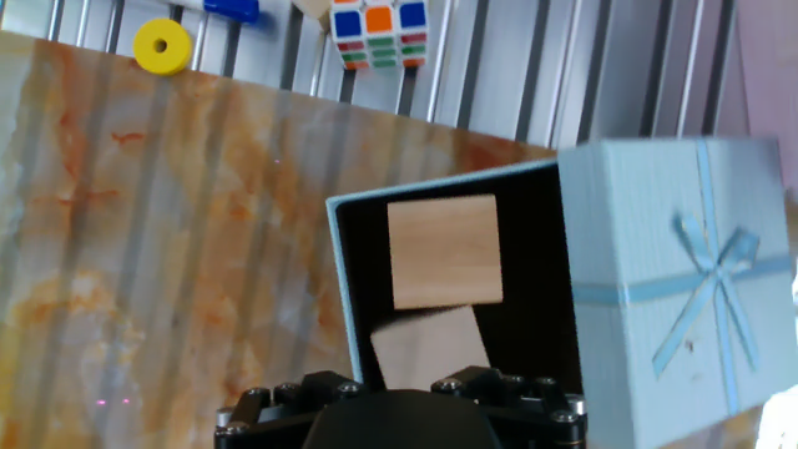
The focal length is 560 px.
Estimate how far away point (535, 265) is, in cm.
31.4
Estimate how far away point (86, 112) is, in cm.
37.1
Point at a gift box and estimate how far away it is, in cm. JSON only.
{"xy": [680, 263], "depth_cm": 29.0}
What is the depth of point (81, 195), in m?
0.370
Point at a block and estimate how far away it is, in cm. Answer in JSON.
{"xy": [442, 230], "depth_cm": 30.8}
